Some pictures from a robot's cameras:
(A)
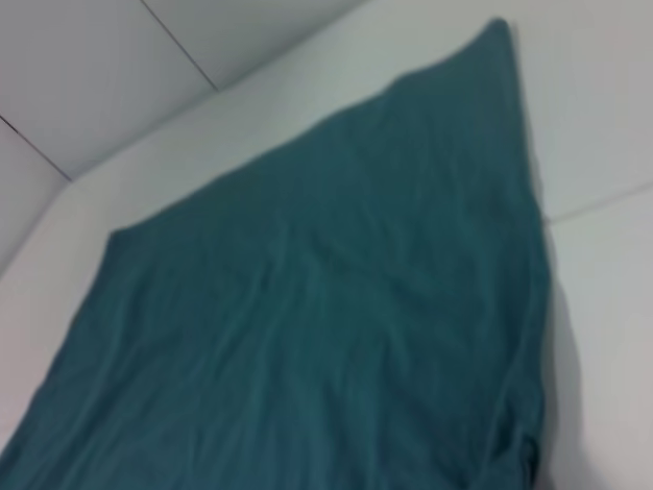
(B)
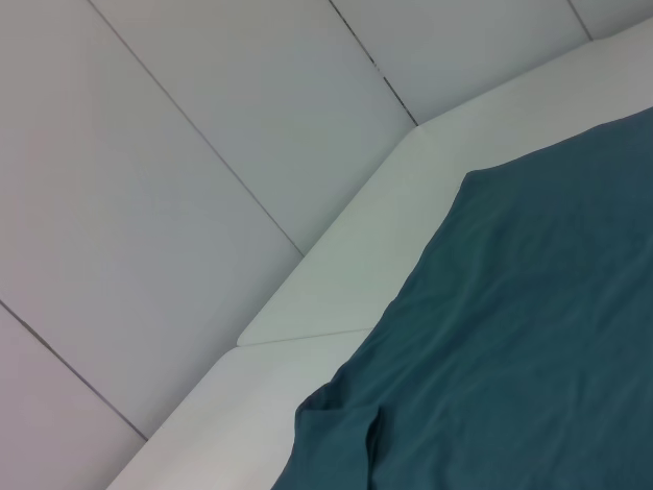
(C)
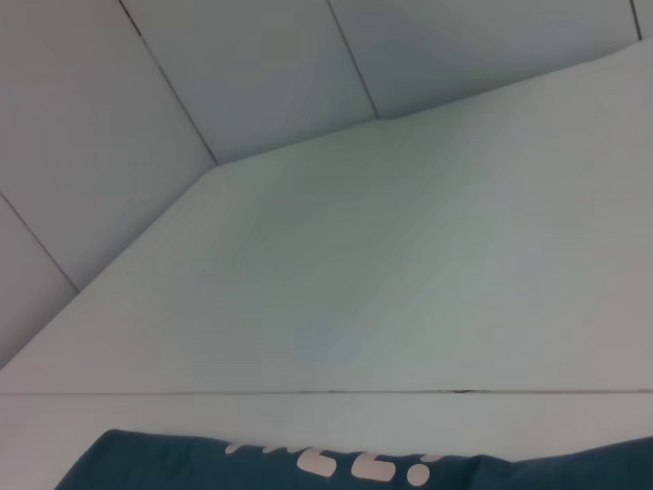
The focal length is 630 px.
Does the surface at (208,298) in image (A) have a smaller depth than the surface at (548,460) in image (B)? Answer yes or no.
No

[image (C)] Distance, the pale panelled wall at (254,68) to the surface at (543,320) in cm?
75.9

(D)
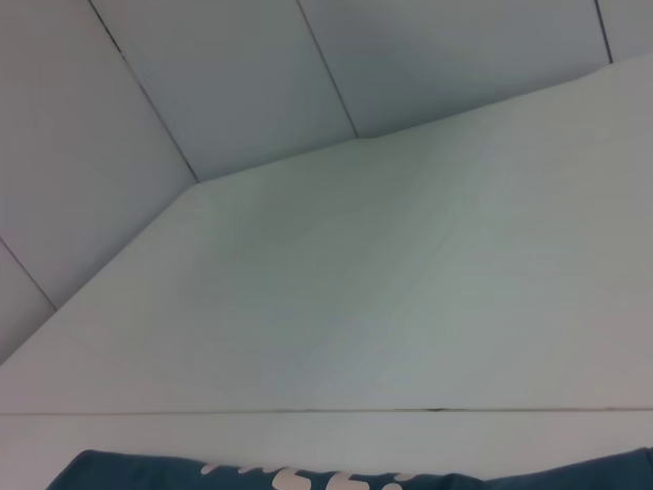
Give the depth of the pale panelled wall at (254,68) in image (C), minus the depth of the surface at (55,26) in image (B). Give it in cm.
20.3

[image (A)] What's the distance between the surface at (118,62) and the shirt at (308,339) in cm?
73.8

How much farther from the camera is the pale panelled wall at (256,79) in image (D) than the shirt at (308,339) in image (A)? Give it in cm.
63.3

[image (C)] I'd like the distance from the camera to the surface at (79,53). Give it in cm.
105.6

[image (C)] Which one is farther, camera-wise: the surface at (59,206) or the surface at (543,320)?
surface at (59,206)

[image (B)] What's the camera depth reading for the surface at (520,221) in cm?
62.8

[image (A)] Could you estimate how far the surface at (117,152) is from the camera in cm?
111.8

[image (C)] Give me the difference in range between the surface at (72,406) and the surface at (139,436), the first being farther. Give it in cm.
12.5

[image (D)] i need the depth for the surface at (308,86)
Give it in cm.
101.7

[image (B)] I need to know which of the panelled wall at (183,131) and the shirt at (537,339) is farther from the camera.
panelled wall

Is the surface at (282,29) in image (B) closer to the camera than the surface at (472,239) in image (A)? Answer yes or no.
No

